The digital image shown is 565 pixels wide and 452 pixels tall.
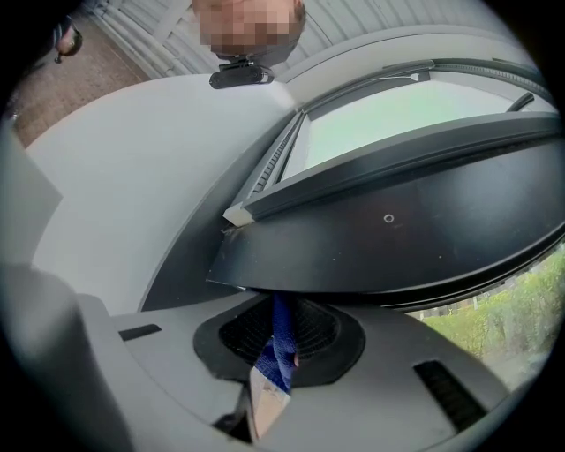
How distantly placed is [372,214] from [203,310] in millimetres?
109

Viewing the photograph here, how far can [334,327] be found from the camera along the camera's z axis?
0.06 metres

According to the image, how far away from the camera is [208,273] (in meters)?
0.13

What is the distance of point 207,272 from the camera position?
12.9cm

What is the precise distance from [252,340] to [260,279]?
0.04 meters

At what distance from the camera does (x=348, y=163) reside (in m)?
0.07

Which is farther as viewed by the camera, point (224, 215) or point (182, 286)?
point (224, 215)

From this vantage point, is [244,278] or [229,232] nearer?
[244,278]

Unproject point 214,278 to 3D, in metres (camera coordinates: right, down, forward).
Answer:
(-0.066, 0.055, 0.117)

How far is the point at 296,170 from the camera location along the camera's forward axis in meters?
0.24

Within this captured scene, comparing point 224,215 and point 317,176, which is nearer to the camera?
point 317,176

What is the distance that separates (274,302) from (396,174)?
12.7cm

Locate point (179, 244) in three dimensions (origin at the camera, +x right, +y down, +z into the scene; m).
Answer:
(-0.102, 0.021, 0.113)

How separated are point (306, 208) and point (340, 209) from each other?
28 mm

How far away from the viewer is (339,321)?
0.06m

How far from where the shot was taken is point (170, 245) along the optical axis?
11.2 cm

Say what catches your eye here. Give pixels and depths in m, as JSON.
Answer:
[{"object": "crossbar", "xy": [389, 237], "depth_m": 0.052}, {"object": "blue cloth", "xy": [282, 340], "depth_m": 0.090}]

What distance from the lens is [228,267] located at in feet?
0.38
